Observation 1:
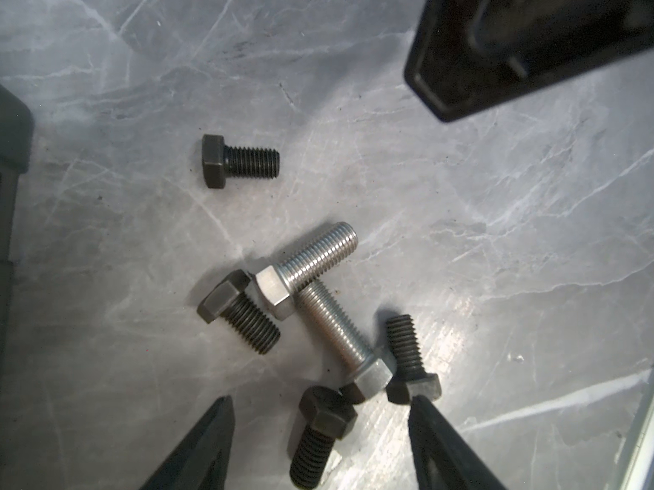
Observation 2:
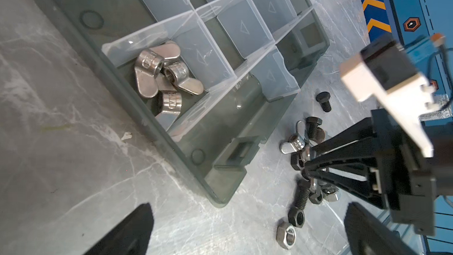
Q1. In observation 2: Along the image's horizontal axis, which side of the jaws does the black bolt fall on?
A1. right

